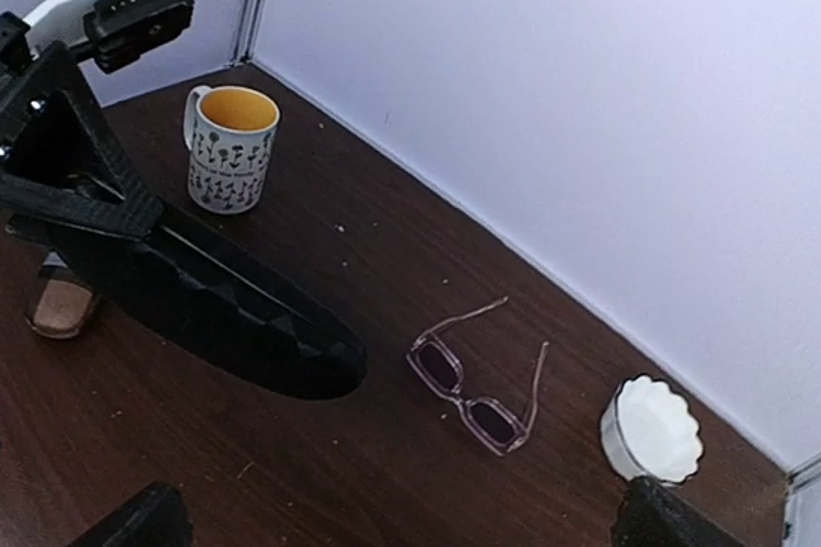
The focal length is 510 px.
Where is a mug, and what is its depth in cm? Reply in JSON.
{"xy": [223, 172], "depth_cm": 50.7}
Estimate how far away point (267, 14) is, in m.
0.79
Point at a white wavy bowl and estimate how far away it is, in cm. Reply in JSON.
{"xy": [648, 427], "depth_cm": 53.2}
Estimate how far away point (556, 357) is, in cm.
57.8
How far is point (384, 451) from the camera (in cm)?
42.9
